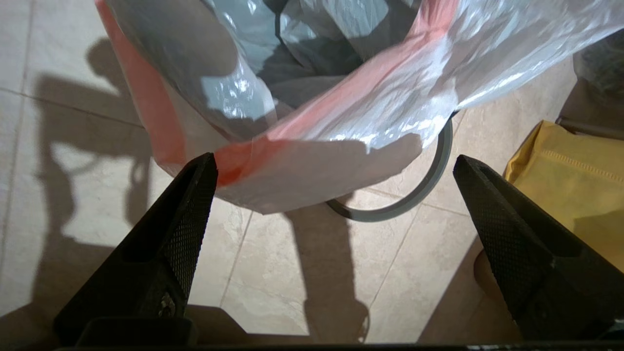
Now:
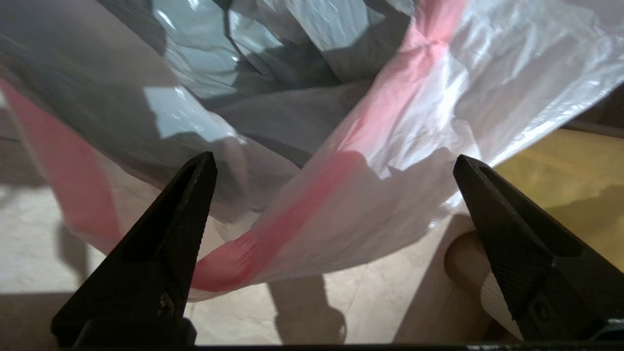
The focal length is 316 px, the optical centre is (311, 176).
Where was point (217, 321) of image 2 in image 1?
[249, 295]
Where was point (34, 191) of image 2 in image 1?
[114, 160]
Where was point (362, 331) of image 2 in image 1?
[386, 328]
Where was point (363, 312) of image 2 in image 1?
[387, 308]
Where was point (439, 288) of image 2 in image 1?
[468, 296]
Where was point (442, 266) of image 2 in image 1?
[471, 273]
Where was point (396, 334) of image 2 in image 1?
[420, 336]
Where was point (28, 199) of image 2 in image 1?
[109, 166]
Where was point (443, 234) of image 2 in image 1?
[474, 239]
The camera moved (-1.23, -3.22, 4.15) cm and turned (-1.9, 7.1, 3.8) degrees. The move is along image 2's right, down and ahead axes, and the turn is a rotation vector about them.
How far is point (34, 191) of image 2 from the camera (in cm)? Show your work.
Same point in image 1: (114, 160)
Lens distortion: small
Corrected for the turn = (114, 160) rotated by (1.9, -7.1, -3.8) degrees = (53, 163)
Shift in y = 163 - 191 = -28 px
Pixels from centre = 163 - 176 = -13 px
Depth = (focal length * move down - pixels from centre * move ahead) / shift = (316 * (-3.22) - (-13) * 4.15) / (-28) = (-1017.52 - (-53.95)) / (-28) = -963.57 / (-28) = 34.4 cm
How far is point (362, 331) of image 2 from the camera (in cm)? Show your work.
Same point in image 1: (386, 328)
Lens distortion: small
Corrected for the turn = (386, 328) rotated by (1.9, -7.1, -3.8) degrees = (354, 308)
Shift in y = 308 - 331 = -23 px
Pixels from centre = 308 - 176 = 132 px
Depth = (focal length * move down - pixels from centre * move ahead) / shift = (316 * (-3.22) - 132 * 4.15) / (-23) = (-1017.52 - 547.8) / (-23) = -1565.32 / (-23) = 68.1 cm
